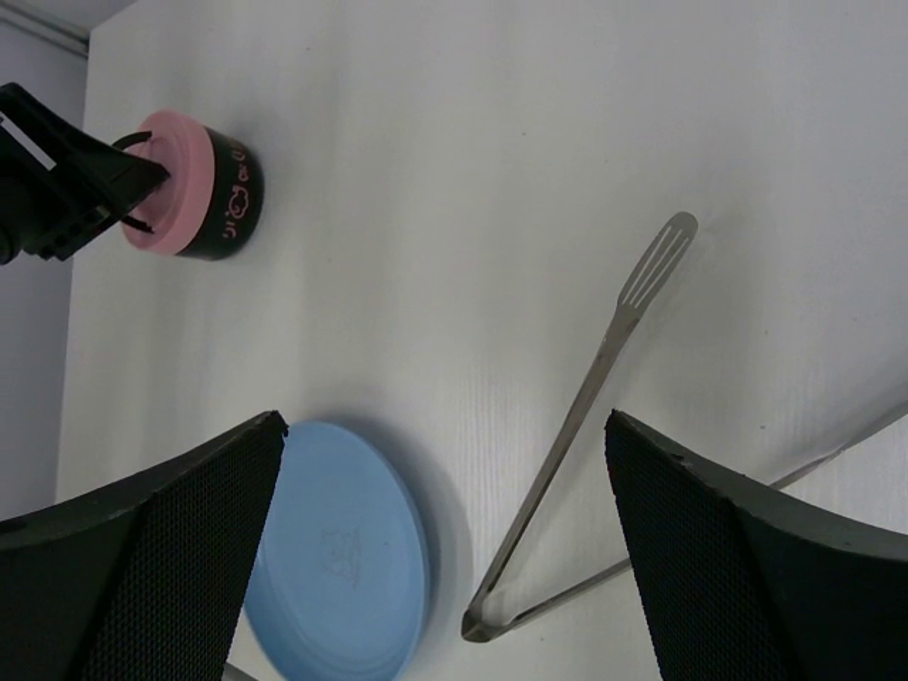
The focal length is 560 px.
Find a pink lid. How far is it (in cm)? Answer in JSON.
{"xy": [175, 212], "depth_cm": 44.7}
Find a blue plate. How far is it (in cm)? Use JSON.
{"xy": [338, 582], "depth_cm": 41.5}
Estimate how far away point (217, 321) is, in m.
0.532
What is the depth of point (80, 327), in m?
0.706
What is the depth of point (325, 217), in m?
0.455
